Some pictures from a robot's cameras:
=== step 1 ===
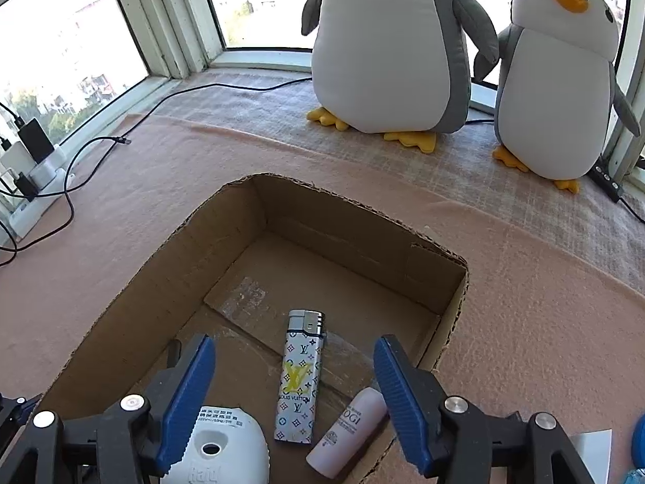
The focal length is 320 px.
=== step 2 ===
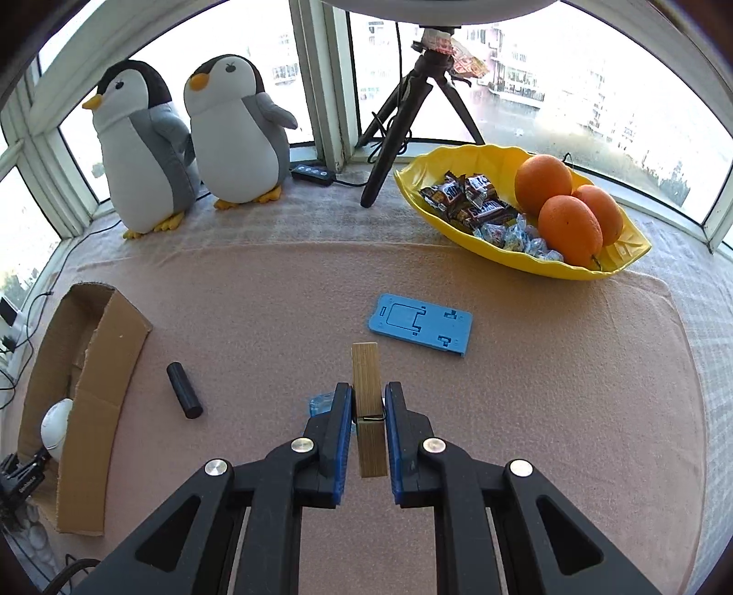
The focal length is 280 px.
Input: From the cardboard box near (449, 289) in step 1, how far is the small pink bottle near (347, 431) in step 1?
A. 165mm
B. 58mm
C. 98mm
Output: C
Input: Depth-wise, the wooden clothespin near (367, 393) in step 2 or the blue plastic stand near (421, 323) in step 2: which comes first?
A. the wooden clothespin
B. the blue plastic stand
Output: A
